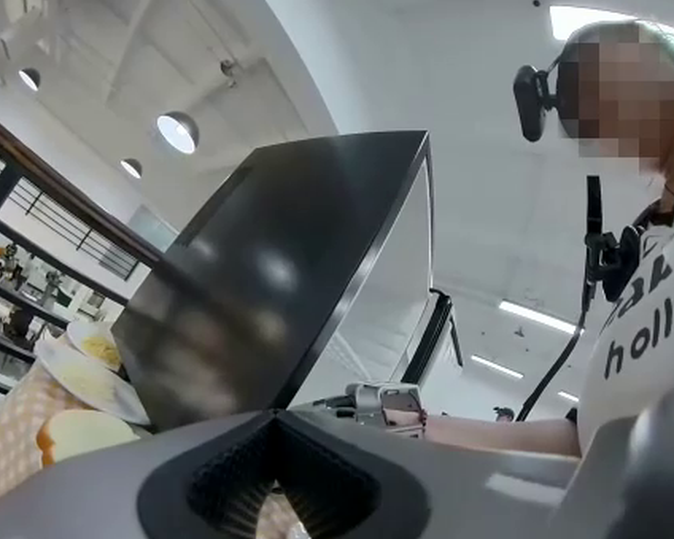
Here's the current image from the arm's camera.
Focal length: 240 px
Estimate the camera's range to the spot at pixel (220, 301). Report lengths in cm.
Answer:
22.9
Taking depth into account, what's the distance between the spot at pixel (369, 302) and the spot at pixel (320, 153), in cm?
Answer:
39.0
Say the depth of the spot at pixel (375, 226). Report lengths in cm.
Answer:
22.5
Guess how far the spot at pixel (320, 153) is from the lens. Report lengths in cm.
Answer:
33.9
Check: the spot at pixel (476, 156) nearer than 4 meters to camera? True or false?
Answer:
True
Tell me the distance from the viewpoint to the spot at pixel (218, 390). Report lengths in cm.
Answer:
16.8
